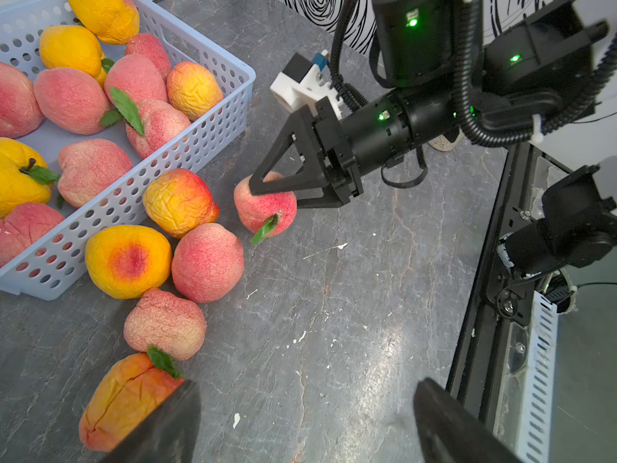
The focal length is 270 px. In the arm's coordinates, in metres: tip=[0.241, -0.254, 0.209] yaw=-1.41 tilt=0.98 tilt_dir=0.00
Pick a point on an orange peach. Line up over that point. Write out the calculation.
Orange peach: pixel (123, 400)
Spot straight below the gripper: (260, 393)
Offset right in the image ≈ -0.107 m
Offset up in the image ≈ -0.005 m
Image right, in the arm's axes = (cos(yaw), sin(yaw)) = (cos(-1.41), sin(-1.41)) = (0.160, -0.987)
Image up, in the arm's axes = (-sin(yaw), cos(yaw)) = (0.987, 0.160)
Move = offset right × image right + offset up × image up = -0.107 × (0.160, -0.987) + (-0.005) × (0.987, 0.160) = (-0.022, 0.105) m
Target = tip + move = (0.241, -0.254) + (-0.022, 0.105) = (0.219, -0.149) m
Length of the move = √((-0.022)² + 0.105²) = 0.107 m
Lined up to begin with (within 0.02 m)? 0.107 ≥ 0.02, so no
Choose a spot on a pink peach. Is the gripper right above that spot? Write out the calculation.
Pink peach: pixel (266, 207)
Spot straight below the gripper: (260, 393)
Offset right in the image ≈ -0.012 m (measured parallel to the ground, though from here the point appears right of the landing spot)
Offset up in the image ≈ 0.157 m
Image right, in the arm's axes = (cos(yaw), sin(yaw)) = (cos(-1.41), sin(-1.41)) = (0.160, -0.987)
Image up, in the arm's axes = (-sin(yaw), cos(yaw)) = (0.987, 0.160)
Move = offset right × image right + offset up × image up = -0.012 × (0.160, -0.987) + 0.157 × (0.987, 0.160) = (0.153, 0.037) m
Target = tip + move = (0.241, -0.254) + (0.153, 0.037) = (0.394, -0.217) m
Length of the move = √(0.153² + 0.037²) = 0.157 m
Lined up (within 0.02 m)? 0.157 ≥ 0.02, so no
